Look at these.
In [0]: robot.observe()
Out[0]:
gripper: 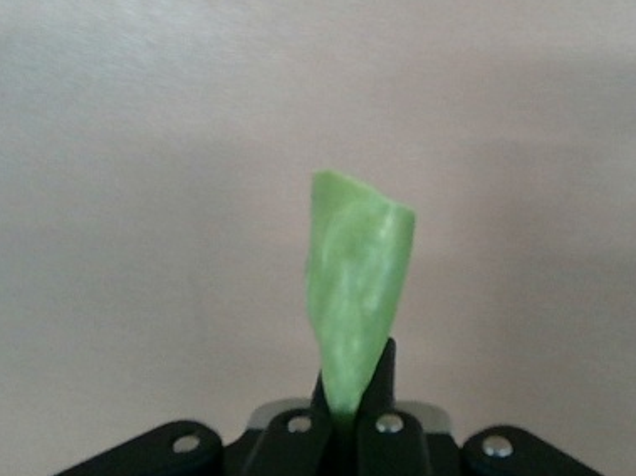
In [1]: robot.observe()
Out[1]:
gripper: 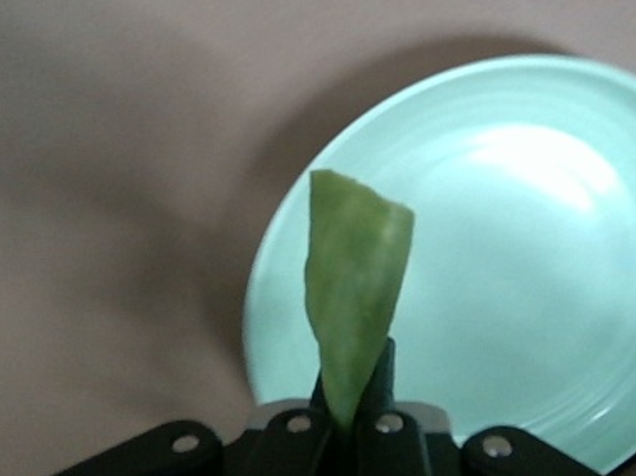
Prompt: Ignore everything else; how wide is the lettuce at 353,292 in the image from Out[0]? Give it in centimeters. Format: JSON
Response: {"result_cm": 1.8}

